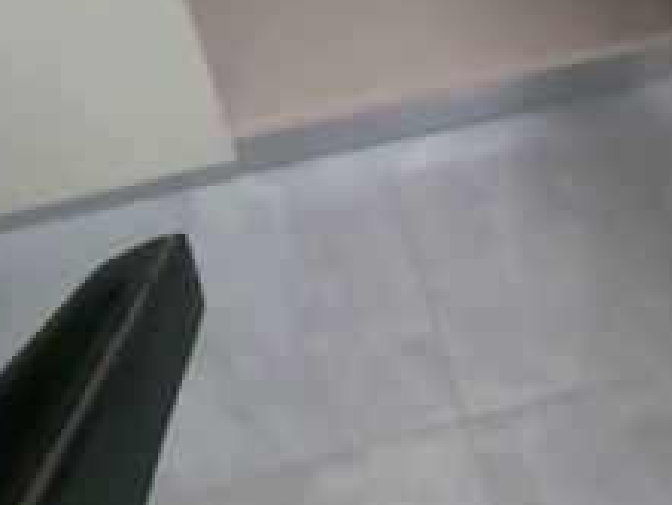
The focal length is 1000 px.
(1) How far away from the viewer does the floor at pixel column 554, row 257 sit?
Solution: 850mm
(2) How far is the floor at pixel column 554, row 257 to the point at column 308, row 190?
Solution: 222mm
(3) Which is farther away in this picture, the point at column 25, row 171 or the point at column 308, row 190?
Solution: The point at column 308, row 190
(4) how far is the point at column 448, row 421 from the point at column 630, row 482 in real life
Solution: 156mm
